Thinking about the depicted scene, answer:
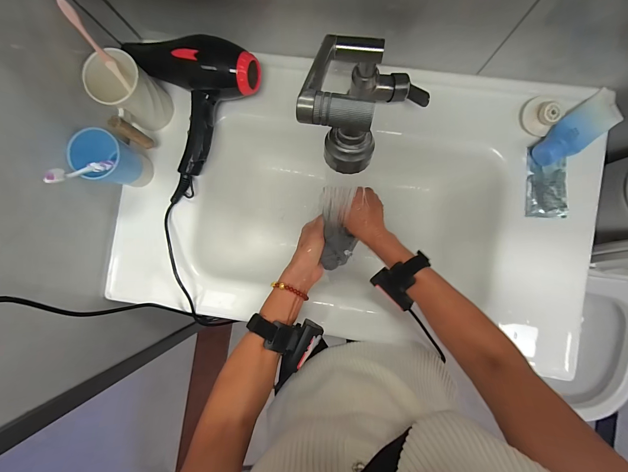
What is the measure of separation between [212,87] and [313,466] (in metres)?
0.513

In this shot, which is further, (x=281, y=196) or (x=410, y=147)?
(x=281, y=196)

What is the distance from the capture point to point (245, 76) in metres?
0.410

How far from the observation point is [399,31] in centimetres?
44.2

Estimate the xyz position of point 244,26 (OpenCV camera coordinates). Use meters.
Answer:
(-0.111, -0.335, 0.455)

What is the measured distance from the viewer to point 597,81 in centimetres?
43.0

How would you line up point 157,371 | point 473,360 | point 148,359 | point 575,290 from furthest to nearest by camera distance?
point 157,371 > point 148,359 > point 575,290 > point 473,360

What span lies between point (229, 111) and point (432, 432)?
0.513 metres

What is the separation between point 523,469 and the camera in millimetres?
182

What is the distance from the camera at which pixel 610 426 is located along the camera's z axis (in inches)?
34.86

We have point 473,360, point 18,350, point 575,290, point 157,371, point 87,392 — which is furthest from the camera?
point 157,371

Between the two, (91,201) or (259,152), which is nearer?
(91,201)

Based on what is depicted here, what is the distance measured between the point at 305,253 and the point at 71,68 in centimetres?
39.1

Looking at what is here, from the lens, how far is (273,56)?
475 millimetres

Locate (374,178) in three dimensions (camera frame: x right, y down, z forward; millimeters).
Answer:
(120, -114, 560)

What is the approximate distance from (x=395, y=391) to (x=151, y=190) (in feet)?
1.567

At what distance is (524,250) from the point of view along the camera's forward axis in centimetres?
45.5

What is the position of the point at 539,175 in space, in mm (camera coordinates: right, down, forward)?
(355, -96, 448)

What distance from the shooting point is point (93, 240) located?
45.9cm

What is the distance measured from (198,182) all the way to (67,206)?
0.181m

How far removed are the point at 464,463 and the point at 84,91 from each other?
57.9cm

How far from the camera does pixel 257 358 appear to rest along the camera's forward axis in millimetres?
342

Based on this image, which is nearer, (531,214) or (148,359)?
(531,214)
